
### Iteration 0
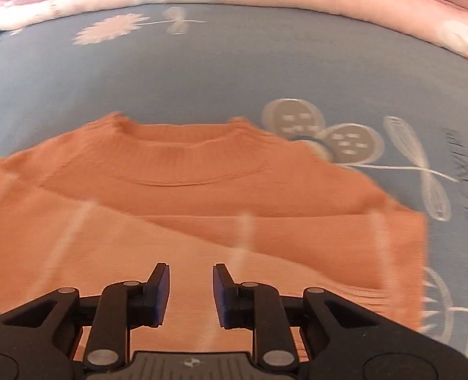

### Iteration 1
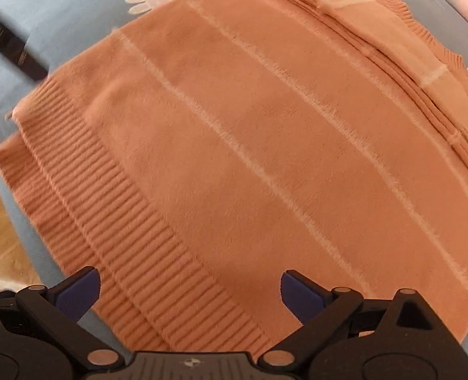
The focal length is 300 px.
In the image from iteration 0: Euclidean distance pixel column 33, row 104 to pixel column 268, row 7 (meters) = 0.46
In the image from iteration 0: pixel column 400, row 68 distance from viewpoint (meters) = 0.40
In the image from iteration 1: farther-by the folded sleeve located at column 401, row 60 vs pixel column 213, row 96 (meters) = 0.04
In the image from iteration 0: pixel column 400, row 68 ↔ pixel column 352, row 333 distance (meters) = 0.47
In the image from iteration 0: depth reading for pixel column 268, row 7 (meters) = 0.50
